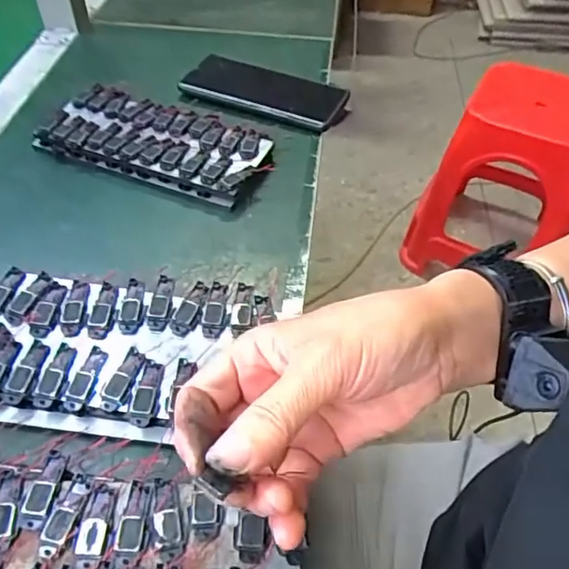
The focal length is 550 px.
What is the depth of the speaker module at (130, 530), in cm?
26.9
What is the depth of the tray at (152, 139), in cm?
49.0
